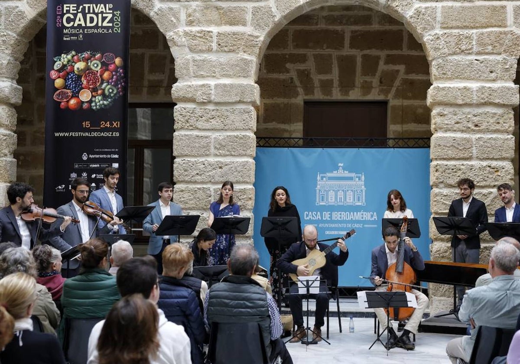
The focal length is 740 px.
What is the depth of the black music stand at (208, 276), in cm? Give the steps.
Opposite edges: (193, 274), (228, 273)
Real size: about 34.6 cm
Size in pixels = sqrt((228 - 193)^2 + (274 - 273)^2) = 35 px
Depth = focal length * real size / size in pixels = 740 * 34.6 / 35 = 731.5 cm
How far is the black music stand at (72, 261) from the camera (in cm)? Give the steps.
Opposite edges: (72, 247), (69, 278)
Real size: about 28.8 cm
Size in pixels = sqrt((72 - 69)^2 + (278 - 247)^2) = 31 px
Depth = focal length * real size / size in pixels = 740 * 28.8 / 31 = 687.5 cm
